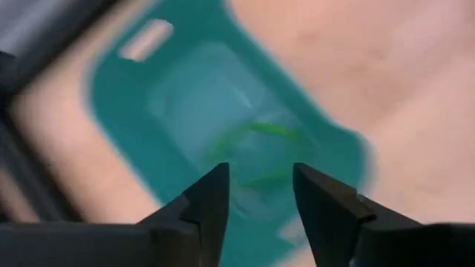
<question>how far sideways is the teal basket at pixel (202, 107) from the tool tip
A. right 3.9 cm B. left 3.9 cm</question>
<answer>B. left 3.9 cm</answer>
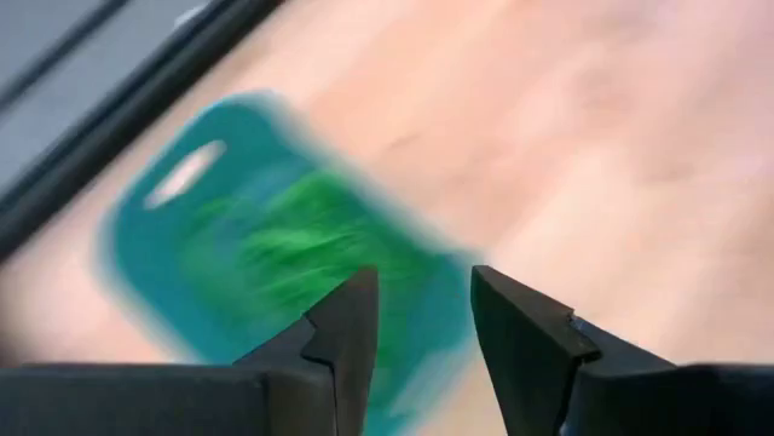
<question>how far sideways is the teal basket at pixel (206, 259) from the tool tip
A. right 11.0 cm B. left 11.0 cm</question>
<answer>B. left 11.0 cm</answer>
